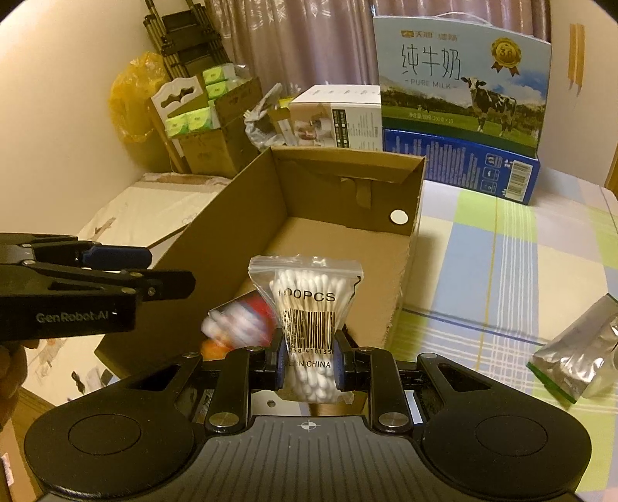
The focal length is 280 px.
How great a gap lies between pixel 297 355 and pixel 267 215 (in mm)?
302

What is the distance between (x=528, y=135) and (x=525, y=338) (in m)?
0.30

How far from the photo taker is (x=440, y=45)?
0.947 ft

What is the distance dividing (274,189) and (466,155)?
316mm

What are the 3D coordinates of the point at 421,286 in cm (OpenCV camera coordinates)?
(14.0, 2.2, 33.7)

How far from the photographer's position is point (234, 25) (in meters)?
1.27

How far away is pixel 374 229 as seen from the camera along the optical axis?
0.41 metres

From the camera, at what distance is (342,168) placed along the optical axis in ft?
1.15

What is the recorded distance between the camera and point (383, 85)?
385mm

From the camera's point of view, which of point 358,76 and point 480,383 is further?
point 358,76

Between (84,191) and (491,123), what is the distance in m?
1.69

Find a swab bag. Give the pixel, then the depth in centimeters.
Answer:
(309, 305), 14.4 centimeters

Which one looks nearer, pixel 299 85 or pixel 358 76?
pixel 358 76

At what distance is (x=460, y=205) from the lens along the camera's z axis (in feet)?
1.37

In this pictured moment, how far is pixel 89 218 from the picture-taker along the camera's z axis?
122.9 cm

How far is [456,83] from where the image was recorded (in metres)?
0.32

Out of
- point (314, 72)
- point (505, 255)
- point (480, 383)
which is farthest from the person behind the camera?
point (314, 72)

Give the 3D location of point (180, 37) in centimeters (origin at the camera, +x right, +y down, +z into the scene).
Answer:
(-74.7, -135.7, 117.4)
